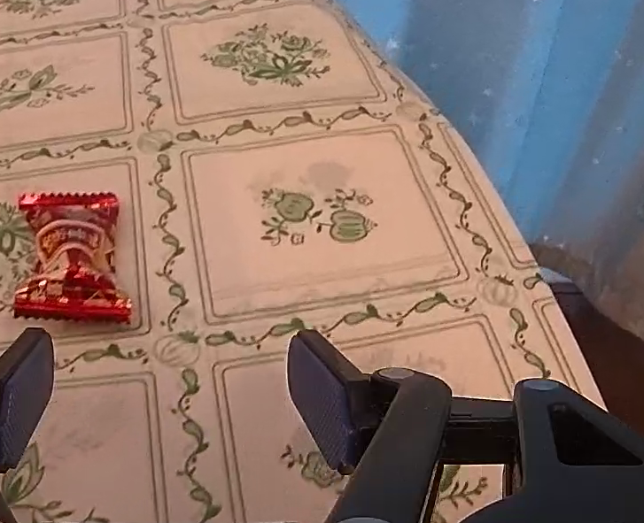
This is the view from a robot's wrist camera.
| camera-to-surface at 89,510 distance | 15.5 centimeters |
| the surface at 527,458 distance from lens | 7.6 centimeters |
| more distant of the surface at 244,139 / the surface at 159,457 | The surface at 244,139 |
| camera depth of the surface at 450,86 | 76.0 centimeters |
| depth reading for the surface at 14,201 | 21.8 centimeters |
| camera depth of the surface at 73,357 | 18.3 centimeters |
| spatial distance the surface at 159,457 to the surface at 527,458 | 11.7 centimeters |
| distance between the surface at 89,510 and the surface at 14,201 | 11.9 centimeters |
